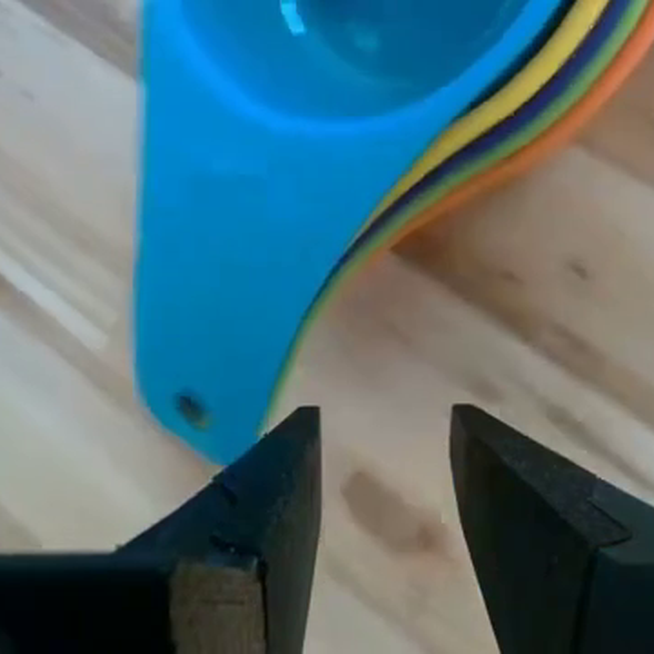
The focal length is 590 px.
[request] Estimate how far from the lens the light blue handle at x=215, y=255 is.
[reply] 93 millimetres
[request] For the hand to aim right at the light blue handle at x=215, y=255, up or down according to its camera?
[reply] up
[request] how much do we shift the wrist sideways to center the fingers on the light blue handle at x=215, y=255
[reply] 30 millimetres to the left
